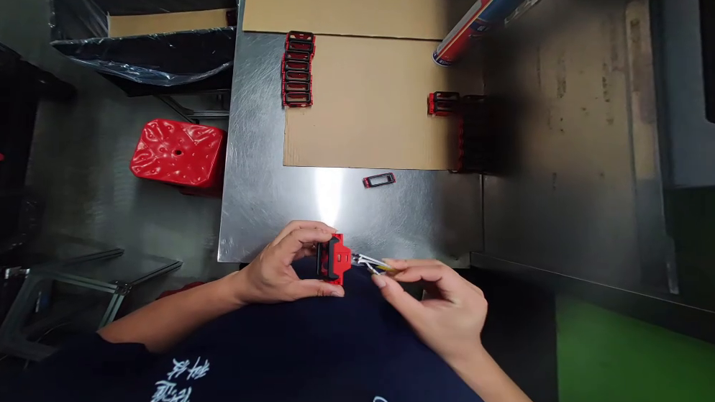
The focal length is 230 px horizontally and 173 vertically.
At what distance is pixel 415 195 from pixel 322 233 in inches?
14.35

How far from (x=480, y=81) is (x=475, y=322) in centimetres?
62.9

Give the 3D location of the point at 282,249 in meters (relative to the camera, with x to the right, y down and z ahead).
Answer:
(-0.073, 0.064, 0.216)

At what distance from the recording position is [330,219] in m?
0.50

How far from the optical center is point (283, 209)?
473 millimetres

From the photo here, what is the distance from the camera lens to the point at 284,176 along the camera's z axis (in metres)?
0.47

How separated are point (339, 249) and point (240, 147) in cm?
39.5

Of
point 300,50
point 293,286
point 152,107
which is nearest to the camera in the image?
point 293,286

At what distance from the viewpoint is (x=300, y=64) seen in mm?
469

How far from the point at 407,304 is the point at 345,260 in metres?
0.07

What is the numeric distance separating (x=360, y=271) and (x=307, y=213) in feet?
0.87

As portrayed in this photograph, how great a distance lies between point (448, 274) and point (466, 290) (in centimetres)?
2.2

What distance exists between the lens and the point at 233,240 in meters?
0.46

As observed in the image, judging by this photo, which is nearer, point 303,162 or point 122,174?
point 303,162

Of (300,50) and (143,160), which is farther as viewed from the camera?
(143,160)

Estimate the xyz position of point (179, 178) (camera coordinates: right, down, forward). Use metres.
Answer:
(-0.646, -0.108, 0.712)

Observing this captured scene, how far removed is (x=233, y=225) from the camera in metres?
0.46

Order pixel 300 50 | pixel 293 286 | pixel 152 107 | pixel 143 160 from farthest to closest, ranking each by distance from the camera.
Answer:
pixel 152 107
pixel 143 160
pixel 300 50
pixel 293 286

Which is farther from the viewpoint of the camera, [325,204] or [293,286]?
[325,204]

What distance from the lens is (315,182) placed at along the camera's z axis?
0.49 m

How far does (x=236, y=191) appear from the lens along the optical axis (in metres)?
0.46

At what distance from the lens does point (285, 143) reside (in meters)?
0.48

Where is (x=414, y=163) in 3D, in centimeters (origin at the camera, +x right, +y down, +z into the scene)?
(12.0, -11.1, 54.3)
